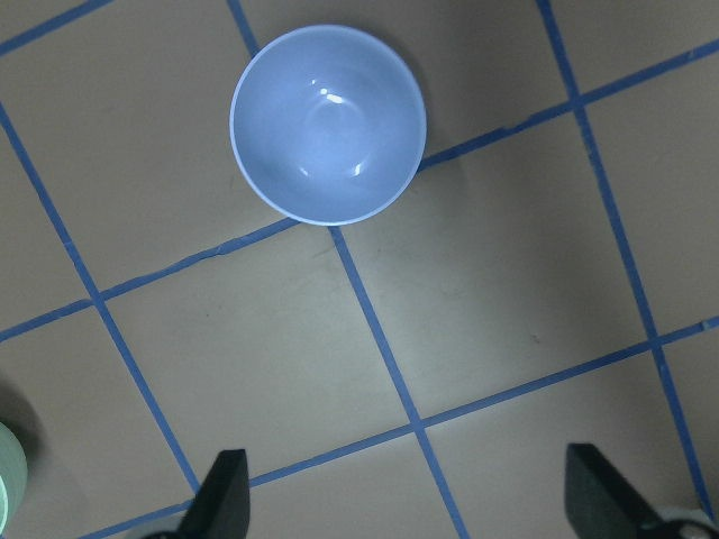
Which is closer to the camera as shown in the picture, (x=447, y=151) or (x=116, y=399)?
(x=447, y=151)

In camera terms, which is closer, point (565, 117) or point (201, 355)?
point (565, 117)

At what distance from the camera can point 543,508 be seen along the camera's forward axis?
546mm

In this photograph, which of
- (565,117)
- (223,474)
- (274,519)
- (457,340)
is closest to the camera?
(223,474)

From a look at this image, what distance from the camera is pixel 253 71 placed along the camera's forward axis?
0.395 meters

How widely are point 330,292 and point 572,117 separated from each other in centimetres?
26.2

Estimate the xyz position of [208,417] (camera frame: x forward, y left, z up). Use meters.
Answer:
(0.531, 0.162, -0.151)

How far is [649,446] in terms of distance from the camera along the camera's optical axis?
20.58 inches

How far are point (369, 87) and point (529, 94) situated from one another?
0.445 ft

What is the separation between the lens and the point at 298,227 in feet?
1.570

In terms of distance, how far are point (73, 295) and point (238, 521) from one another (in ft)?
1.469

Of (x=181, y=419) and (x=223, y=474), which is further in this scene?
(x=181, y=419)

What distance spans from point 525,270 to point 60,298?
0.440 meters

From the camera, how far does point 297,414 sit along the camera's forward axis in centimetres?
52.8

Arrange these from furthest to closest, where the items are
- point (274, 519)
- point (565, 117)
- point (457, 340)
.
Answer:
point (274, 519)
point (457, 340)
point (565, 117)

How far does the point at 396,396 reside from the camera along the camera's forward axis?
1.703ft

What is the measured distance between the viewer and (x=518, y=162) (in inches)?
18.09

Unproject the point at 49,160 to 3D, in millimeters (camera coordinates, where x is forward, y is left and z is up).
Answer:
(465, 283, 96)

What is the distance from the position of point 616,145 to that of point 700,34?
0.106 meters

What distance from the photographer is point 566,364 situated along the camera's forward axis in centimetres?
50.1

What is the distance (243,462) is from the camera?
14.0 centimetres

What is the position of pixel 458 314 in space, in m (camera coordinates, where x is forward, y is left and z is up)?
(0.496, -0.085, -0.044)

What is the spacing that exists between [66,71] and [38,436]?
36.5cm
